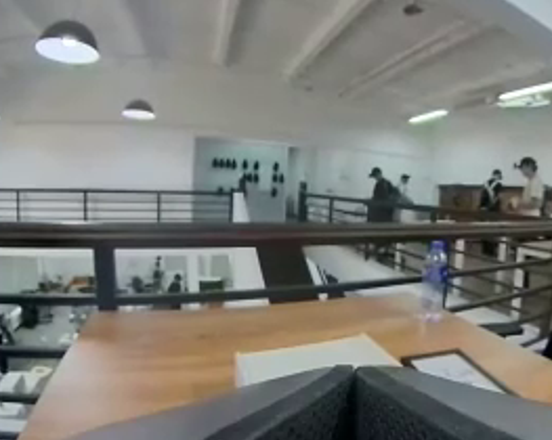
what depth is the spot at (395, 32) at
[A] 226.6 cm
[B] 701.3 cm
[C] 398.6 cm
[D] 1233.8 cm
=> [C] 398.6 cm
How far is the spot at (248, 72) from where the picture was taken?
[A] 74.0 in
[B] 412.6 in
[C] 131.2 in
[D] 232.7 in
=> [D] 232.7 in
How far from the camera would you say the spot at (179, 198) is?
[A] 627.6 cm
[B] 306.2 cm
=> [A] 627.6 cm
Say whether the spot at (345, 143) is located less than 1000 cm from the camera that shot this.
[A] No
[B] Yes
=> [B] Yes
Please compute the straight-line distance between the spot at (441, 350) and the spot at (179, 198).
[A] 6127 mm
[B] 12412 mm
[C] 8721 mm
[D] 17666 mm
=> [A] 6127 mm
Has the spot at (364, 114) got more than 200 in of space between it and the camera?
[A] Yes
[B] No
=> [A] Yes
